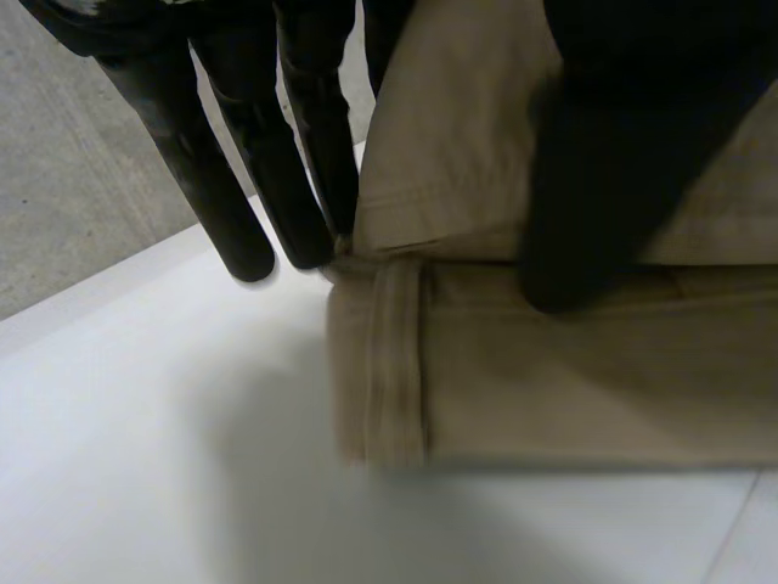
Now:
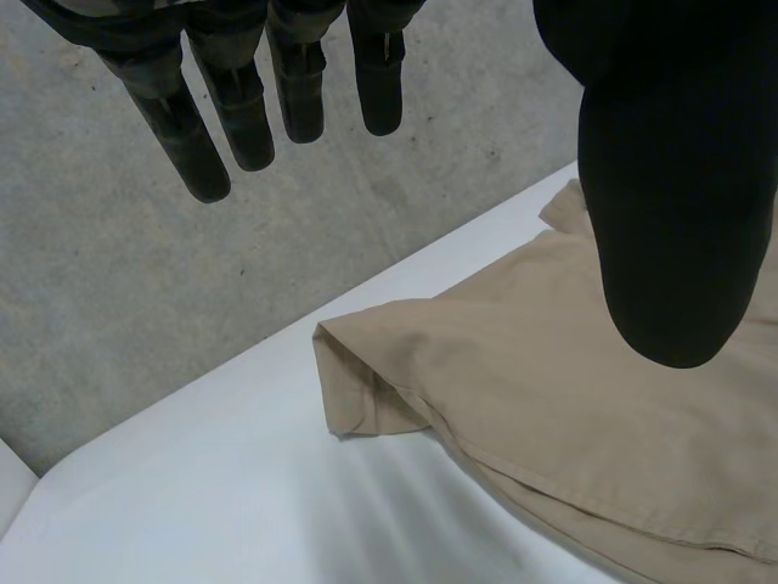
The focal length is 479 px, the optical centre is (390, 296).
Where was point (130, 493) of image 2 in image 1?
out of view
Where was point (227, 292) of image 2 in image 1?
out of view
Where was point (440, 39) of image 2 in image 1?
out of view
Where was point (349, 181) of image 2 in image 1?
[59, 121]
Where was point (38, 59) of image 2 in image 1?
out of view
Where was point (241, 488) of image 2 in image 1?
out of view
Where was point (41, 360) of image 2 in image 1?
out of view
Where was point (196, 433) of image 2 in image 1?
out of view
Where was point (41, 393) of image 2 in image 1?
out of view
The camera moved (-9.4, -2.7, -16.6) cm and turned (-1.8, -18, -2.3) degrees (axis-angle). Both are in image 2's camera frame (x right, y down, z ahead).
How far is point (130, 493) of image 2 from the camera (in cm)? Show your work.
Match in image 1: out of view, so can't triangulate
Depth by eye ~ 45.3 cm
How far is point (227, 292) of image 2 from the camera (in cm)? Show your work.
Match in image 1: out of view, so can't triangulate
Depth by eye ~ 65.4 cm
